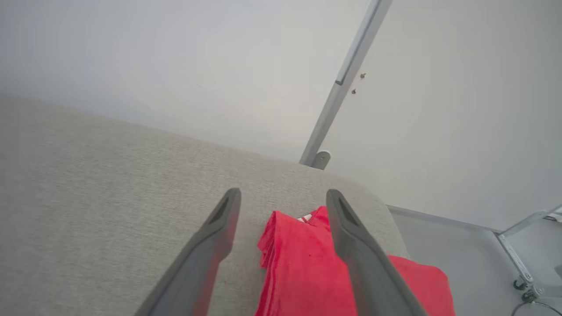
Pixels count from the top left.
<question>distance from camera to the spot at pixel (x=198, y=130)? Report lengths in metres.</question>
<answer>0.510 m</answer>
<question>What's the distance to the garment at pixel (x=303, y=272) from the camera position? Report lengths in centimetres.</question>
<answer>20.3 cm</answer>
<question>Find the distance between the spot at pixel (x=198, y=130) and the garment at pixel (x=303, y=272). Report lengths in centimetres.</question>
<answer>41.3 cm</answer>
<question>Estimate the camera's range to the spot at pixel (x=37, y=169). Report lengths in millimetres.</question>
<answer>233 mm</answer>
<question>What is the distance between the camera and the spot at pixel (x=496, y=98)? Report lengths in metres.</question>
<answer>0.607 m</answer>
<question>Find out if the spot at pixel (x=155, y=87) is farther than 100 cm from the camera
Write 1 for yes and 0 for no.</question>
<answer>0</answer>
